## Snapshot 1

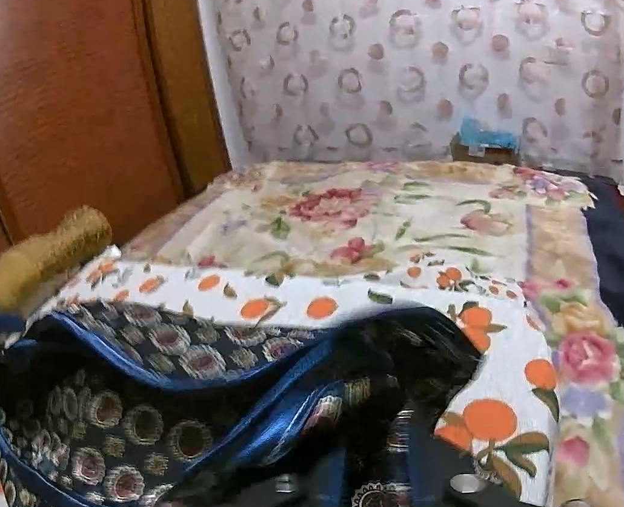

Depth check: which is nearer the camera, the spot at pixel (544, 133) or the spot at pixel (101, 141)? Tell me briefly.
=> The spot at pixel (101, 141) sits closer.
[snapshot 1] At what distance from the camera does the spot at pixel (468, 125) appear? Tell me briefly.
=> That's 5.7 feet.
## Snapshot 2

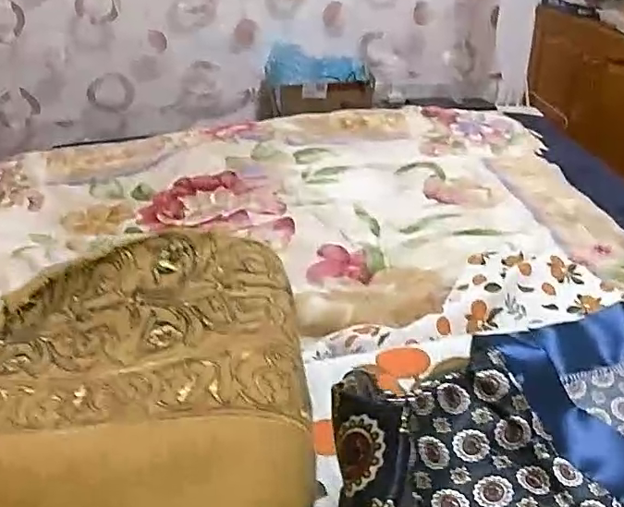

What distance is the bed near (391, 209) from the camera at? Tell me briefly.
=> 2.8 feet, roughly.
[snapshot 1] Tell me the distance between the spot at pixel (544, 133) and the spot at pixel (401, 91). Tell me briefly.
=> Estimated: 2.4 feet.
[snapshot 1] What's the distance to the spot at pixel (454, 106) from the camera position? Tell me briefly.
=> 5.7 feet, roughly.
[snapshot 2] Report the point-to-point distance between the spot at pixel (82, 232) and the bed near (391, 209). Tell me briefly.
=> Roughly 1.5 feet.
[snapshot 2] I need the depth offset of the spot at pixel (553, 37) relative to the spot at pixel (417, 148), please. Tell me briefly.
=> It's 2.5 feet farther away.
